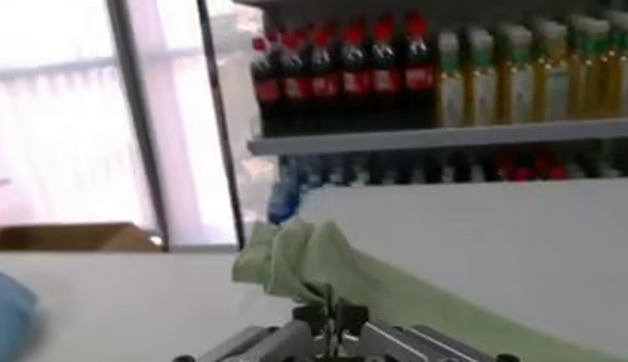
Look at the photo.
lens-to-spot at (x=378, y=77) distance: 1.11 m.
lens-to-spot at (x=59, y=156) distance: 2.11 m.
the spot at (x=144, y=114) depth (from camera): 1.94 m.
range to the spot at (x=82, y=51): 1.93 m.
